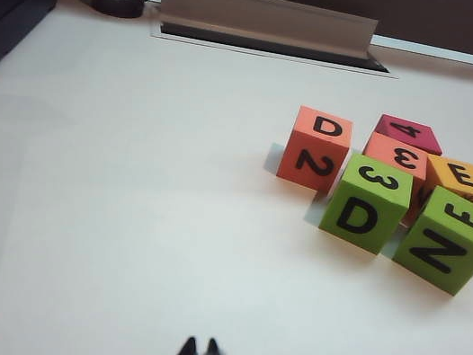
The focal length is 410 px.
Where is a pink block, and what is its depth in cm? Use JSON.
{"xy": [415, 135], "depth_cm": 38.7}
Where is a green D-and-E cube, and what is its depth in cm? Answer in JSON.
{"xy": [368, 207], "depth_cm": 30.0}
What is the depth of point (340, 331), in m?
0.255
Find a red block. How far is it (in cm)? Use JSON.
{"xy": [319, 140], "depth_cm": 33.9}
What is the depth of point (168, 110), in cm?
41.4
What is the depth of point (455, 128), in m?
0.564
